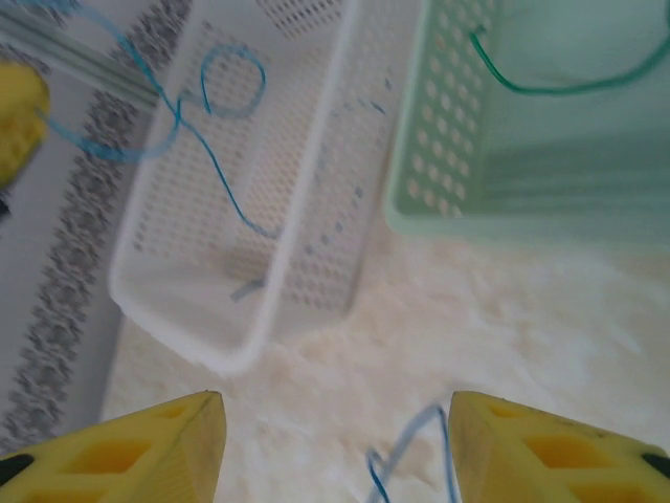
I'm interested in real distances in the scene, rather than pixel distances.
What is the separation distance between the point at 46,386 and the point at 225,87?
1.666 feet

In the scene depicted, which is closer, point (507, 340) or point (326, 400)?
point (507, 340)

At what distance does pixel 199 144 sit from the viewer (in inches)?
17.02

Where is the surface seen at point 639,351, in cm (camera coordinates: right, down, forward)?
(14.5, 4.6, 19.5)

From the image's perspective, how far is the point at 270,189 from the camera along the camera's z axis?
1.395 feet

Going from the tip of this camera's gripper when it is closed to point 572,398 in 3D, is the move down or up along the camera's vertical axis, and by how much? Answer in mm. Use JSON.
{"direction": "down", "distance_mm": 38}

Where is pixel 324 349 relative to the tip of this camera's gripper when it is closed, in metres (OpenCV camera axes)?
(-0.010, 0.040, 0.238)

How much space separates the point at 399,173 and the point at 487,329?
10.9 cm

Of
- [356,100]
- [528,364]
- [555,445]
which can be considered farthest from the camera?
[356,100]

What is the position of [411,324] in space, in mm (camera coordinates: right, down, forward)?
(53, 47, 282)

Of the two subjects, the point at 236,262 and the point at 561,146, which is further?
the point at 236,262

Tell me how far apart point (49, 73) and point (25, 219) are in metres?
0.23

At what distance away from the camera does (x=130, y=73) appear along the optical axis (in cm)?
68.0

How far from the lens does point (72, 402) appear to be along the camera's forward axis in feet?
2.04

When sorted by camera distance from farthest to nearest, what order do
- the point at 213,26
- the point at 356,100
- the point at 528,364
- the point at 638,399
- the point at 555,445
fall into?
the point at 213,26, the point at 356,100, the point at 528,364, the point at 638,399, the point at 555,445

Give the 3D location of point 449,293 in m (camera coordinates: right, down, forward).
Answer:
(0.075, 0.025, 0.269)

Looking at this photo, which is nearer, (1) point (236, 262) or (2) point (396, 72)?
(2) point (396, 72)

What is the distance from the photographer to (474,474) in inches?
3.00

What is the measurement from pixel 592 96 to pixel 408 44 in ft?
0.47

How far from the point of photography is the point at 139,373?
1.777 ft

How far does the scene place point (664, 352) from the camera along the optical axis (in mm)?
189

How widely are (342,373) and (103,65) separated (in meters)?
0.64

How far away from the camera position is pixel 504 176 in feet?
0.85

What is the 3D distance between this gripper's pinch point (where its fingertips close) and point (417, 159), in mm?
163

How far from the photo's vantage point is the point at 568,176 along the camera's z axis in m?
0.23

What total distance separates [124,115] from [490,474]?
790mm

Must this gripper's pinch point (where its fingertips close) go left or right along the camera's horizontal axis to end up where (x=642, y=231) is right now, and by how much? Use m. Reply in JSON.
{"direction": "right", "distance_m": 0.102}
